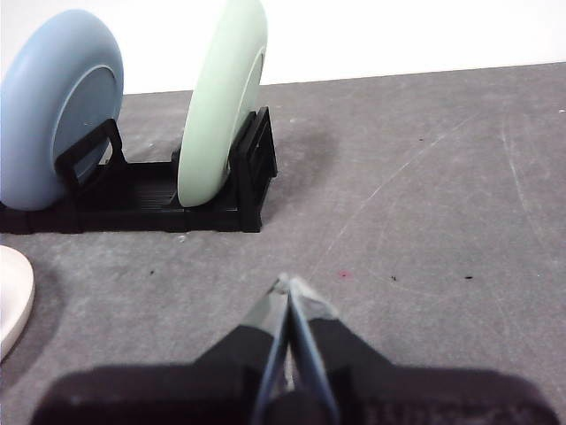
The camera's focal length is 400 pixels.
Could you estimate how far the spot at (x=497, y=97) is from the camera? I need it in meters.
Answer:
About 0.569 meters.
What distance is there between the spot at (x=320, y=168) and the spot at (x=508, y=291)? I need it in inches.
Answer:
About 9.3 inches.
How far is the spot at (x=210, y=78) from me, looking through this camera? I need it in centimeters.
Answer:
About 26.8 centimeters.
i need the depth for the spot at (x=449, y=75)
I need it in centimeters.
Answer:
About 67.4 centimeters.
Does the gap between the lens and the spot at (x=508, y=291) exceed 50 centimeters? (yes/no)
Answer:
No.
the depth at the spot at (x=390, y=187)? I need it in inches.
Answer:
About 15.9 inches.
